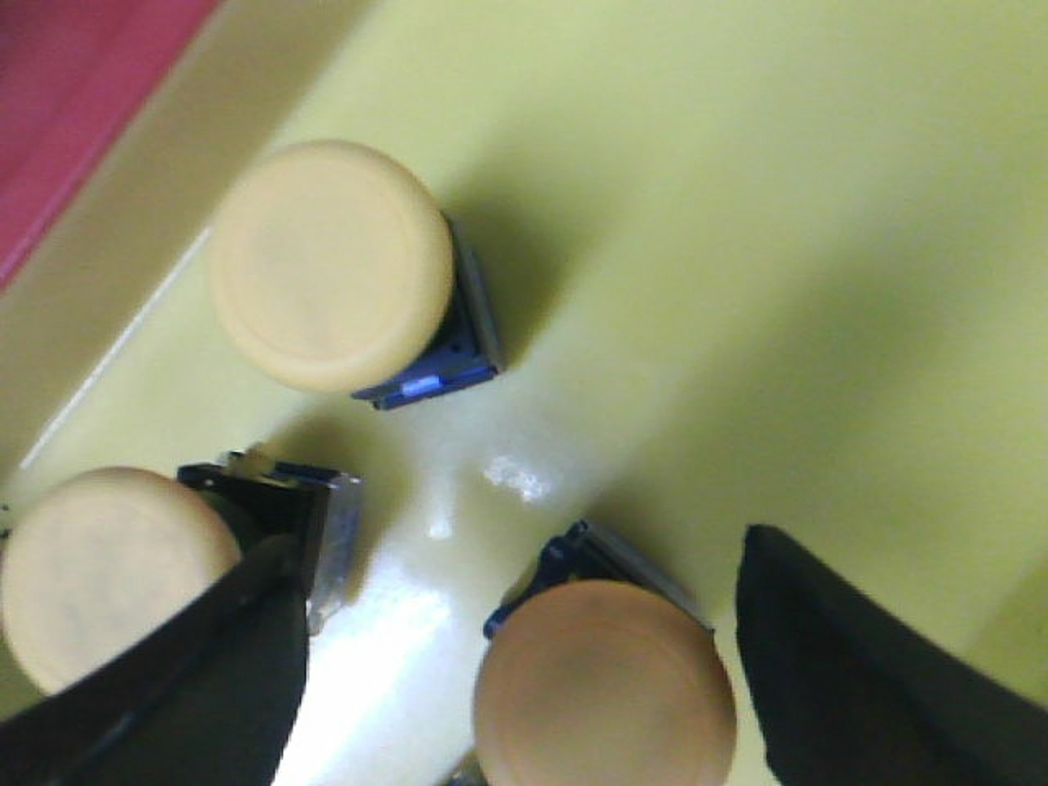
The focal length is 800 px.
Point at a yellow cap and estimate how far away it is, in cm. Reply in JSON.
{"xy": [329, 246], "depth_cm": 12.3}
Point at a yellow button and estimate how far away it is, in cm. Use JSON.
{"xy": [121, 544], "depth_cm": 12.4}
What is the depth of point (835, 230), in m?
0.188
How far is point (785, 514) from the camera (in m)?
0.186
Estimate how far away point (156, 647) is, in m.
0.083
